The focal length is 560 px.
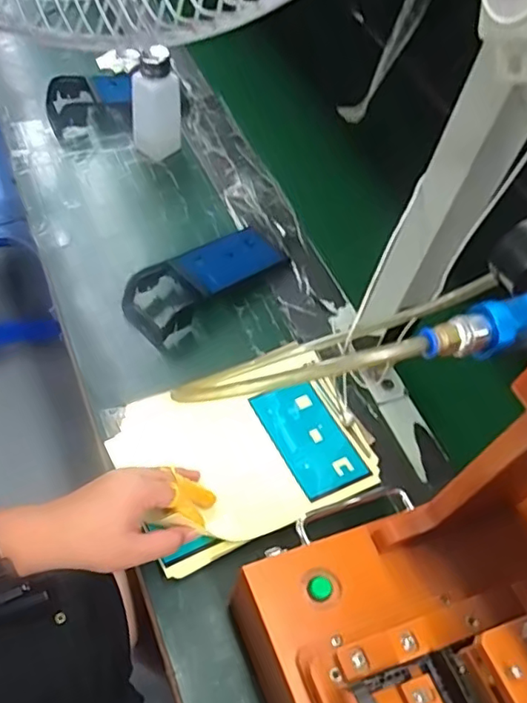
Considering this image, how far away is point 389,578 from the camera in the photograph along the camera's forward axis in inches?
15.76

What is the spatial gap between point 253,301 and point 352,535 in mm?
367

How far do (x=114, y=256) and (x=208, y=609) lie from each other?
0.47 m

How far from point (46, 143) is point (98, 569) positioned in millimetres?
679

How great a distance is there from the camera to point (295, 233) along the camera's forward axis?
30.96 inches

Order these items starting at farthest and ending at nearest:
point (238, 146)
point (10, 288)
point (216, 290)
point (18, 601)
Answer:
point (10, 288), point (238, 146), point (216, 290), point (18, 601)

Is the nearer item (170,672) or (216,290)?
(170,672)

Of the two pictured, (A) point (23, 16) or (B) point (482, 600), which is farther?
(A) point (23, 16)

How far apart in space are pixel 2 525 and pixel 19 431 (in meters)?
1.17

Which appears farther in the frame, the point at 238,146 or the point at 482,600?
the point at 238,146

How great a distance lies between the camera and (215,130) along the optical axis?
0.91 metres

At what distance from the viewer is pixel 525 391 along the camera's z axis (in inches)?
10.07

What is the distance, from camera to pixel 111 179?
0.83 meters

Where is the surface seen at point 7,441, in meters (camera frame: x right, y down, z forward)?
(-0.710, 0.251, 1.457)

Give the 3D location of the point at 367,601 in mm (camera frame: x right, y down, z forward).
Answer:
(73, 180, 390)

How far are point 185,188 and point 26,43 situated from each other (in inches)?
16.74

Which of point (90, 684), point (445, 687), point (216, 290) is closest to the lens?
point (445, 687)

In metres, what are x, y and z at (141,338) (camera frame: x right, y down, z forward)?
(-0.147, -0.012, 0.658)

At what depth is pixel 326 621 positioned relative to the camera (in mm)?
382

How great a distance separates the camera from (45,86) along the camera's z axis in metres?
0.90

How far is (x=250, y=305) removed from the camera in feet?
2.35

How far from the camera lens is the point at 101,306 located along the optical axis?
69.6cm

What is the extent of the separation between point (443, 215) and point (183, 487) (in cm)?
31.4
